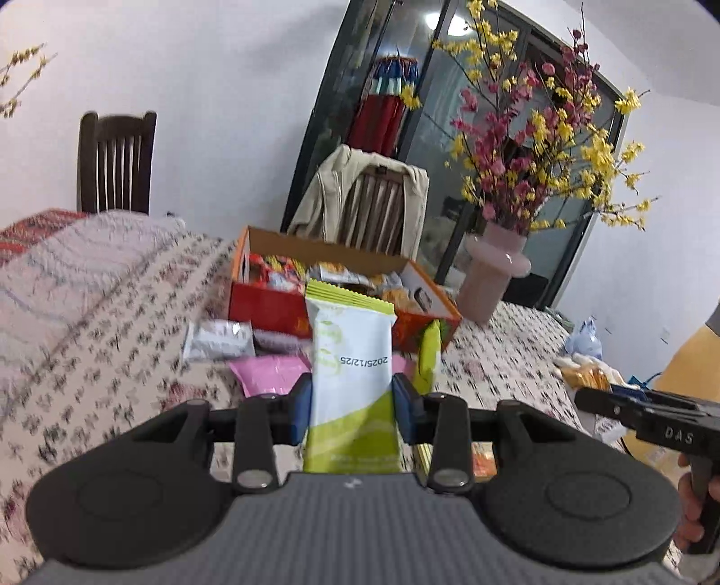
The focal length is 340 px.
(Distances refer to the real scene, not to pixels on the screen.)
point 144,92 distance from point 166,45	30 centimeters
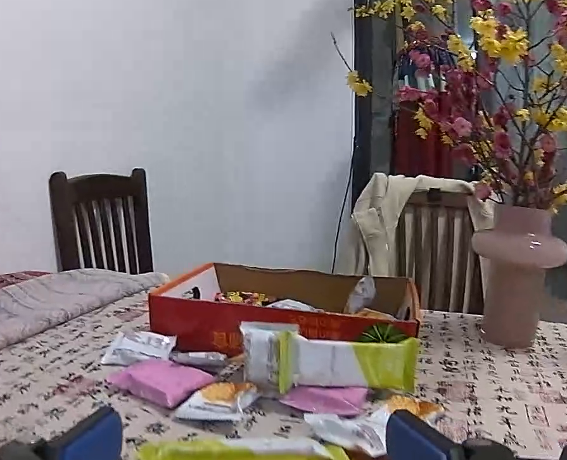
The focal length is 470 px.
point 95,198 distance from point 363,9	88 centimeters
